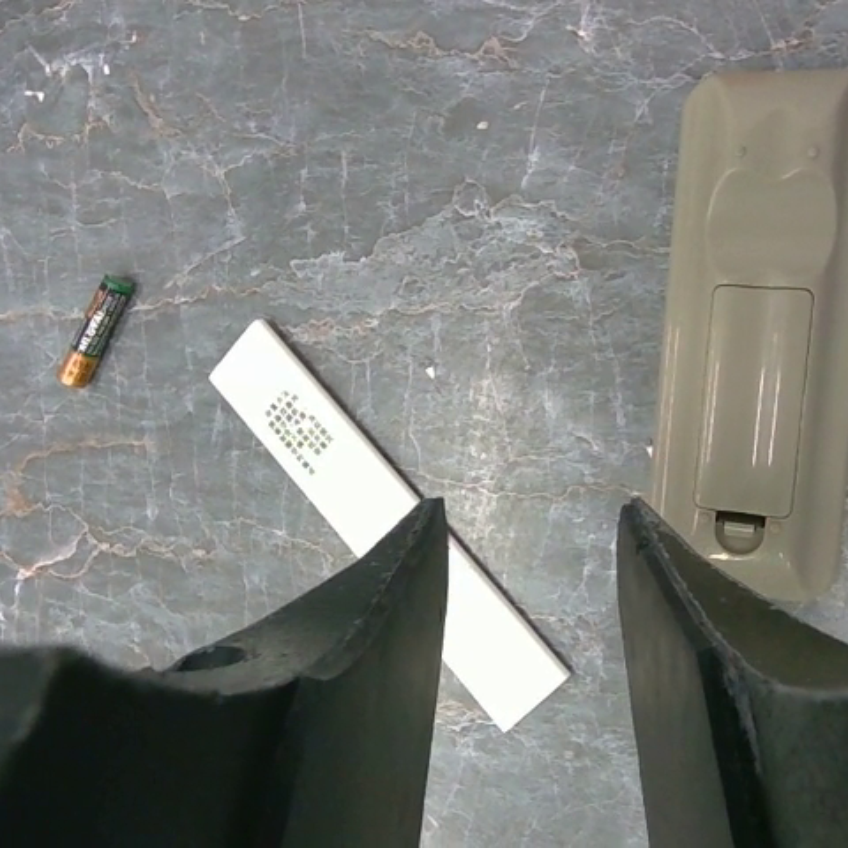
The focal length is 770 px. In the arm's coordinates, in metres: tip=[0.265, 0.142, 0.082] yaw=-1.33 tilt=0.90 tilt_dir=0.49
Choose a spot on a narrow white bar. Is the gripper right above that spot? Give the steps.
Narrow white bar: pixel (509, 672)
Where the gripper would land: (611, 479)
Error right in the image: about -0.031 m
Error up in the image: about -0.058 m
Image right, in the arm's axes = (cos(yaw), sin(yaw)) = (cos(-1.33), sin(-1.33)) = (0.238, -0.971)
Image up, in the arm's axes = (-sin(yaw), cos(yaw)) = (0.971, 0.238)
Move = error right * image right + error up * image up = -0.031 * (0.238, -0.971) + (-0.058) * (0.971, 0.238) = (-0.064, 0.016) m
Goal = tip + move = (0.265, 0.142) + (-0.064, 0.016) = (0.201, 0.158) m
Distance to move = sqrt((-0.064)^2 + 0.016^2) = 0.066 m
Lined up (within 0.02 m)? 0.066 >= 0.02, so no
